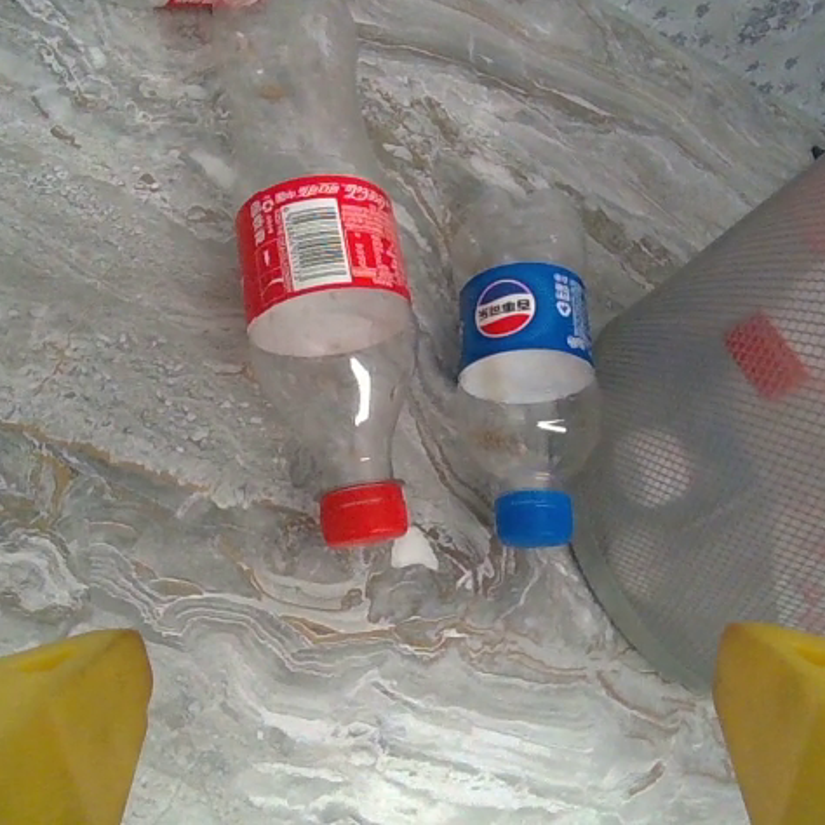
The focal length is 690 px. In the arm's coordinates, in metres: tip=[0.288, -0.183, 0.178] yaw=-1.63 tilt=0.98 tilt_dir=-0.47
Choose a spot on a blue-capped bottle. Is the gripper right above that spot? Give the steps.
Blue-capped bottle: pixel (524, 329)
Where the gripper would land: (180, 692)
Offset right in the picture ~ 0.106 m
Offset up in the picture ~ 0.137 m
Picture right, in the arm's axes = (cos(yaw), sin(yaw)) = (cos(-1.63), sin(-1.63)) = (-0.059, -0.998)
Picture up, in the arm's axes = (-sin(yaw), cos(yaw)) = (0.998, -0.059)
Move = offset right * picture right + offset up * picture up = 0.106 * (-0.059, -0.998) + 0.137 * (0.998, -0.059) = (0.130, -0.114) m
Goal = tip + move = (0.288, -0.183) + (0.130, -0.114) = (0.418, -0.297) m
Distance to move = sqrt(0.130**2 + (-0.114)**2) = 0.173 m
Lined up (within 0.02 m)? 0.173 >= 0.02, so no
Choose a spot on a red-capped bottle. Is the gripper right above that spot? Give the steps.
Red-capped bottle: pixel (324, 286)
Where the gripper would land: (180, 692)
Offset right in the picture ~ 0.018 m
Offset up in the picture ~ 0.125 m
Picture right, in the arm's axes = (cos(yaw), sin(yaw)) = (cos(-1.63), sin(-1.63)) = (-0.059, -0.998)
Picture up, in the arm's axes = (-sin(yaw), cos(yaw)) = (0.998, -0.059)
Move = offset right * picture right + offset up * picture up = 0.018 * (-0.059, -0.998) + 0.125 * (0.998, -0.059) = (0.124, -0.025) m
Goal = tip + move = (0.288, -0.183) + (0.124, -0.025) = (0.412, -0.208) m
Distance to move = sqrt(0.124**2 + (-0.025)**2) = 0.126 m
Lined up (within 0.02 m)? 0.126 >= 0.02, so no
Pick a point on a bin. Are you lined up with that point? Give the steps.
Bin: pixel (794, 390)
Where the gripper would land: (180, 692)
Offset right in the picture ~ 0.152 m
Offset up in the picture ~ 0.088 m
Picture right, in the arm's axes = (cos(yaw), sin(yaw)) = (cos(-1.63), sin(-1.63)) = (-0.059, -0.998)
Picture up, in the arm's axes = (-sin(yaw), cos(yaw)) = (0.998, -0.059)
Move = offset right * picture right + offset up * picture up = 0.152 * (-0.059, -0.998) + 0.088 * (0.998, -0.059) = (0.079, -0.157) m
Goal = tip + move = (0.288, -0.183) + (0.079, -0.157) = (0.367, -0.340) m
Distance to move = sqrt(0.079**2 + (-0.157)**2) = 0.176 m
Lined up (within 0.02 m)? 0.176 >= 0.02, so no
